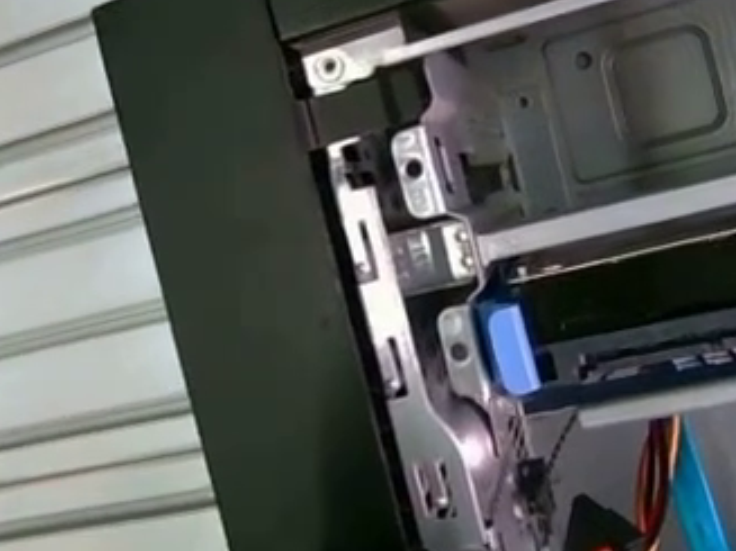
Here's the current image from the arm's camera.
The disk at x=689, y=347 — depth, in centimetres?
16.8
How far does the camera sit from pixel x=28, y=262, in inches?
14.7
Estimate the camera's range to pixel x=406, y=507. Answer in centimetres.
16.8
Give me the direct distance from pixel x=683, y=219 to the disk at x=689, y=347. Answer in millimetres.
24
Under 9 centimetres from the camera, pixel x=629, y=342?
Nope
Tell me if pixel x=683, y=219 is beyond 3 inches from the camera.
Yep
